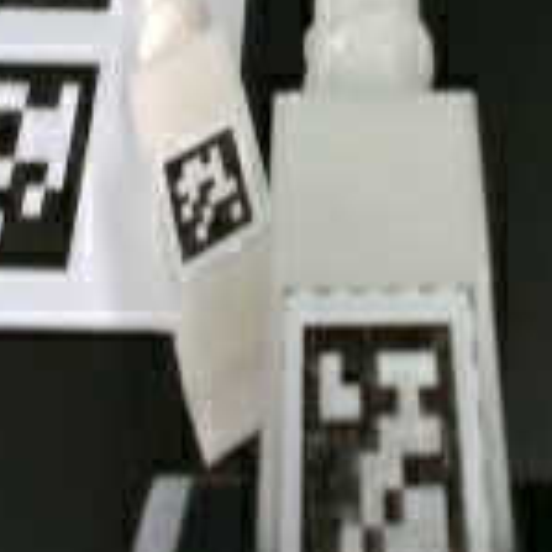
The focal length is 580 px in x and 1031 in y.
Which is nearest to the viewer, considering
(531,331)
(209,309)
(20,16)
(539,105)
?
(209,309)

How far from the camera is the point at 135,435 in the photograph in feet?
0.58

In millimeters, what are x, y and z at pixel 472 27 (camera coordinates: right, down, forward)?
(72, -51, 207)

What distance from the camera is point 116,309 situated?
18.7 cm

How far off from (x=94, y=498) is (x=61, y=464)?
0.01 m

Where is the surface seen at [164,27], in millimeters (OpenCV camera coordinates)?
(-34, -43, 182)

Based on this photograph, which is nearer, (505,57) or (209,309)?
(209,309)

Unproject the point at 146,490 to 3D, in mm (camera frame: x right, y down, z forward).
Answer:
(-36, 34, 172)

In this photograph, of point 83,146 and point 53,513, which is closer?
point 53,513

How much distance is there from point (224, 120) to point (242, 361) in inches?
1.64

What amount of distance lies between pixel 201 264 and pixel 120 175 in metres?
0.06

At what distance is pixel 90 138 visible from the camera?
205mm

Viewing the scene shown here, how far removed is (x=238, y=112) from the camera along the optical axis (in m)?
0.17

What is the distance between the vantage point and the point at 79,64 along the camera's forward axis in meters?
0.21

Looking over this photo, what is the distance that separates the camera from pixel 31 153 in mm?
205

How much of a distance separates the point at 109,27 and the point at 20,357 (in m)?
0.07

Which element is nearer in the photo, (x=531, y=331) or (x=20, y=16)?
(x=531, y=331)

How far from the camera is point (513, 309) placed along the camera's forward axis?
0.18 metres

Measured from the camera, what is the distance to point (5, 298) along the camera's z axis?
191 millimetres

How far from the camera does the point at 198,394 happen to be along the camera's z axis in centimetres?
14.9

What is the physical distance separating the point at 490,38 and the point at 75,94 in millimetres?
148

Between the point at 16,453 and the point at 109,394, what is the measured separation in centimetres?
2.6

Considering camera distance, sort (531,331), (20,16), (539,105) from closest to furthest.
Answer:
(531,331) < (539,105) < (20,16)
